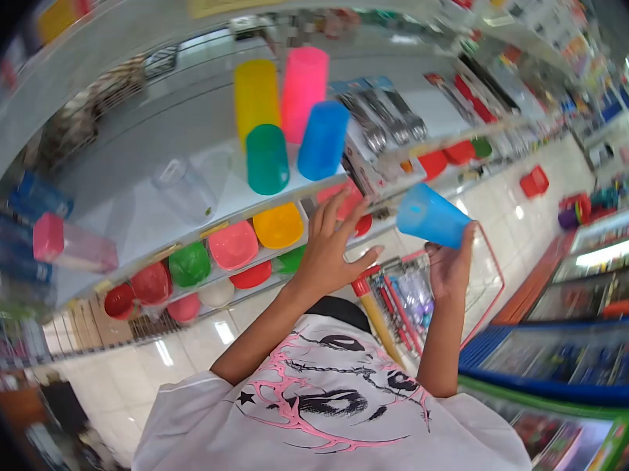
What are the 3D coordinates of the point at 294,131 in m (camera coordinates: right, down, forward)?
(-0.038, -0.189, 0.415)

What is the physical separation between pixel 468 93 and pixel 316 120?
604 mm

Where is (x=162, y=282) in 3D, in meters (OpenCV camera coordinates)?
(-0.532, 0.162, 0.713)

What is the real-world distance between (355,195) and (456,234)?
0.58m

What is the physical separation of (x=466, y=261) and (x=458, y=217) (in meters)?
0.07

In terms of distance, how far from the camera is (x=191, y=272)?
0.79 meters

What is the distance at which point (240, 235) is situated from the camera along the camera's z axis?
2.478 ft

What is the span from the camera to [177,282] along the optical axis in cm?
73.4

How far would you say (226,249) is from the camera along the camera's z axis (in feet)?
2.44

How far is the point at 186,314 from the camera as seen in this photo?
3.839 feet

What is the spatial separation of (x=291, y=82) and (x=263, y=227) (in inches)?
21.55

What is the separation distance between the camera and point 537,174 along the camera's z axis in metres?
1.76

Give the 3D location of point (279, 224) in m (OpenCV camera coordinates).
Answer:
(-0.123, -0.038, 0.843)

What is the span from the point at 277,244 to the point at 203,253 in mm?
261

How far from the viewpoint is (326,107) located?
299 mm

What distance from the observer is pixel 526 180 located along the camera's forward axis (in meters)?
1.74

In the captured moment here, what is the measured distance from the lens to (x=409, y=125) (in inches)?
18.66

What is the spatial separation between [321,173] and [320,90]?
0.473 ft
